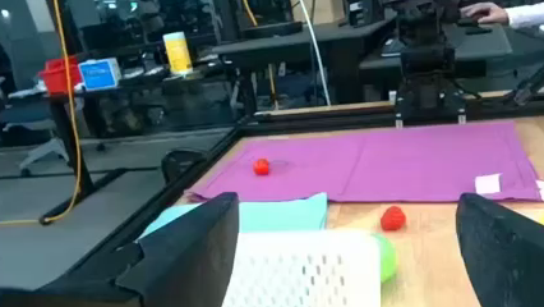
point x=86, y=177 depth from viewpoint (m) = 3.05
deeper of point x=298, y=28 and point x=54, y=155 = point x=54, y=155
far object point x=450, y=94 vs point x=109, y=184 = point x=109, y=184
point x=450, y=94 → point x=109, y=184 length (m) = 2.88
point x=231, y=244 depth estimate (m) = 0.10
